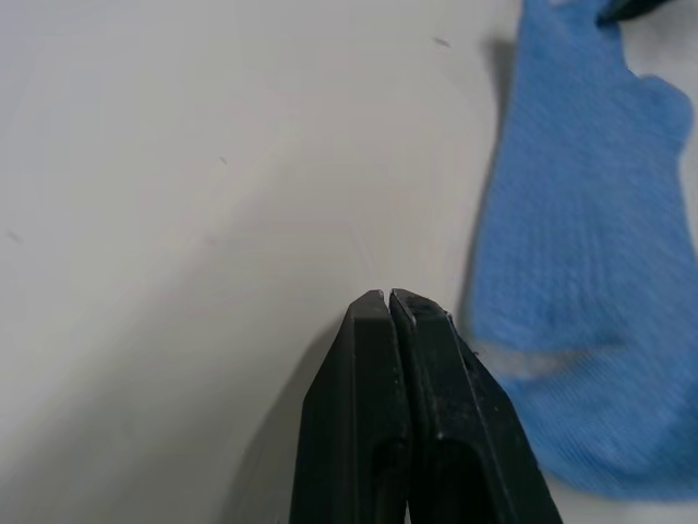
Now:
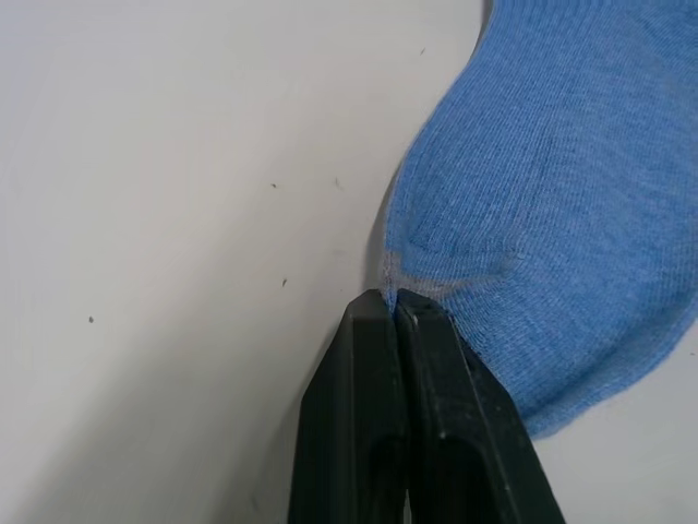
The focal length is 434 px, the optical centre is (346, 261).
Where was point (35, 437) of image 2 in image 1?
out of view
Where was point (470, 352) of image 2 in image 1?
on the gripper
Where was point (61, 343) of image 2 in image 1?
out of view
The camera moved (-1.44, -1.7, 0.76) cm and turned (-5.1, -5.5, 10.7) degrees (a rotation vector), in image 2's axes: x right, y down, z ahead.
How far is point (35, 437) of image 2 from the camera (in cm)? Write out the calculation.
Match in image 1: out of view, so can't triangulate
Depth ≈ 8.3 cm
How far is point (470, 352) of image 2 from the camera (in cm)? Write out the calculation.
Match in image 1: it moves with the camera, so can't triangulate
Depth ≈ 7.3 cm
